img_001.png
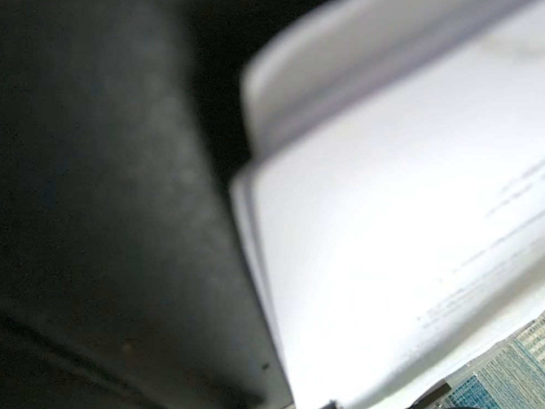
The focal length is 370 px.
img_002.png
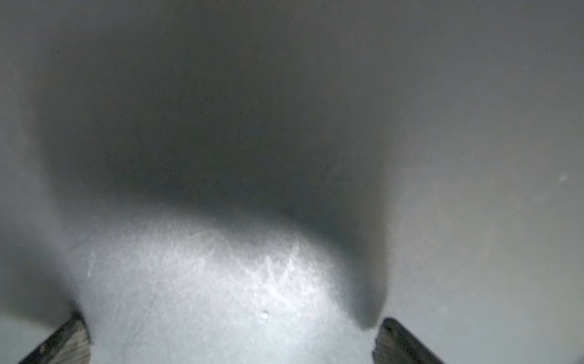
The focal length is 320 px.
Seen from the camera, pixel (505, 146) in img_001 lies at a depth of 62mm.
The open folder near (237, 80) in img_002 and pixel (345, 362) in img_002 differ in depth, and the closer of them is the open folder near (237, 80) in img_002.
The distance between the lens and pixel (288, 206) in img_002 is 75mm.
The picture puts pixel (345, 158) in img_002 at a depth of 71mm.
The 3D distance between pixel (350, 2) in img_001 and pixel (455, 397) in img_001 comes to 809mm.
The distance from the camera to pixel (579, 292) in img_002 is 117mm.
